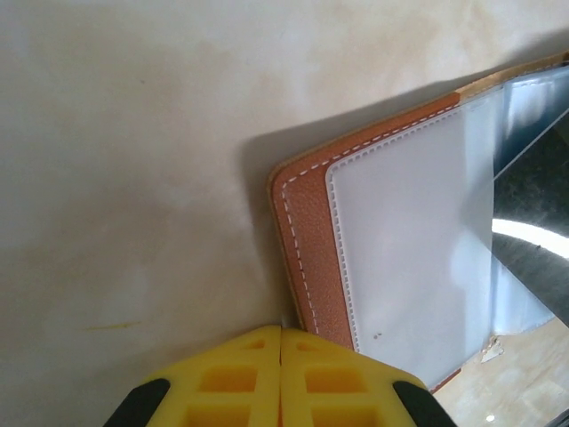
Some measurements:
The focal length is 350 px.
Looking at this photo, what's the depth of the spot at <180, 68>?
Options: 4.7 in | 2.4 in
2.4 in
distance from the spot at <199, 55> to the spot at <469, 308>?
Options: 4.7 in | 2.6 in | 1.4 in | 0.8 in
4.7 in
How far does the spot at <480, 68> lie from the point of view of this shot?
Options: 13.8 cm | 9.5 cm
9.5 cm
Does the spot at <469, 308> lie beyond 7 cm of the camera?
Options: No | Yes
Yes
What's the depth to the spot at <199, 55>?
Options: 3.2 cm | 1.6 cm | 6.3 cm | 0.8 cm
6.3 cm
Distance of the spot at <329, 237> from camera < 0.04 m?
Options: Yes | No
No
